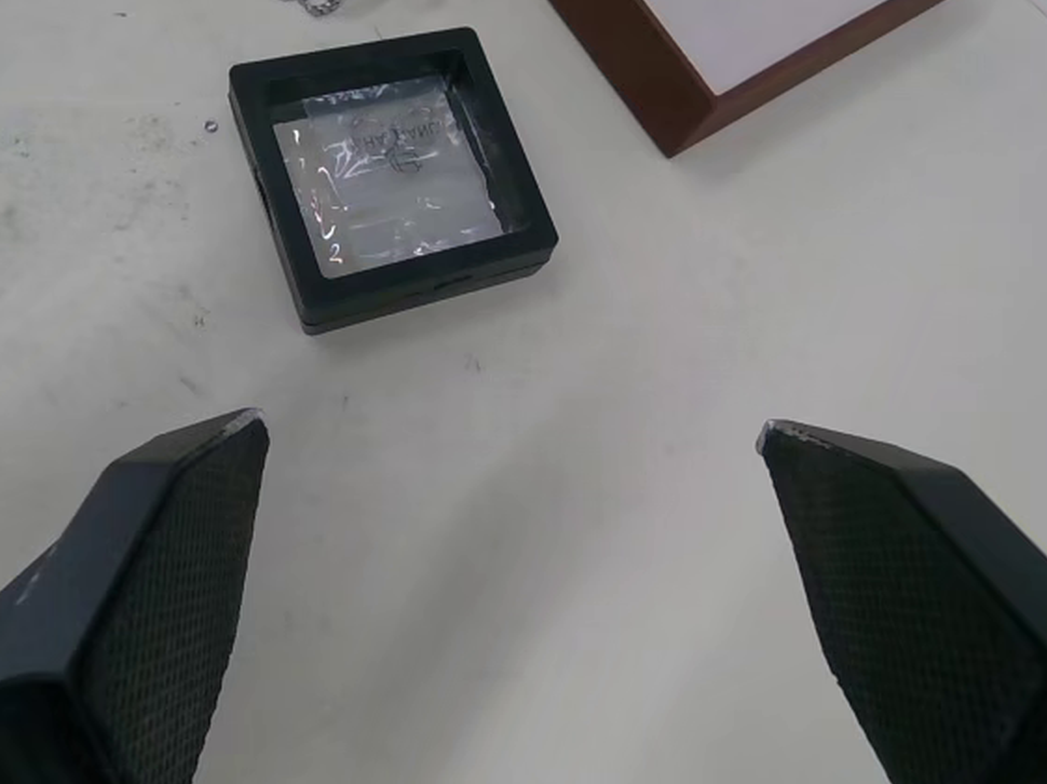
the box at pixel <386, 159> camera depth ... 19 centimetres
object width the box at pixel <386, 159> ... 7 centimetres
